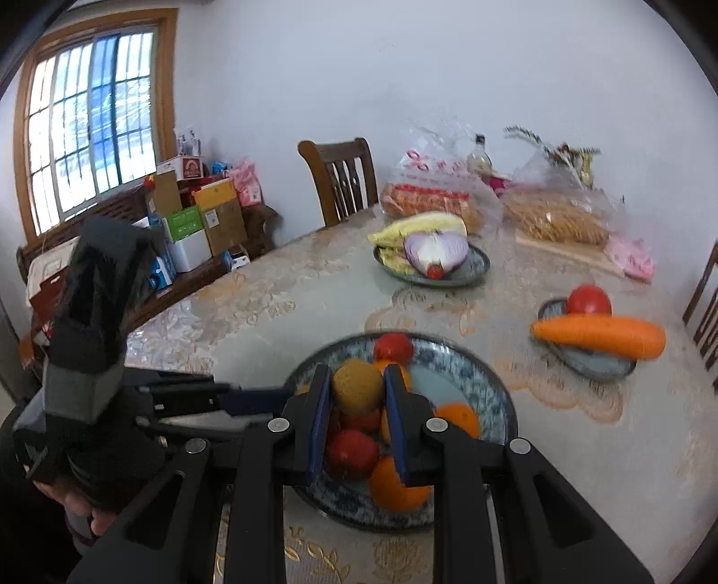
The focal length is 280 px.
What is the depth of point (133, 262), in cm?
6.8
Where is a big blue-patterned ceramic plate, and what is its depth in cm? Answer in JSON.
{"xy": [447, 373], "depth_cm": 22.1}
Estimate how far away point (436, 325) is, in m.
0.288
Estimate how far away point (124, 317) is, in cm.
7.4
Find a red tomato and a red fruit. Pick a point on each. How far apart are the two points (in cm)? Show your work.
Red tomato: at (395, 347), depth ≈ 21.4 cm
Red fruit: at (352, 453), depth ≈ 14.5 cm
Offset across the image ≈ 6.1 cm
Depth offset = 21.4 - 14.5 = 6.9 cm
Total distance = √(offset across the image² + depth offset²) = √(6.1² + 6.9²) = 9.2 cm
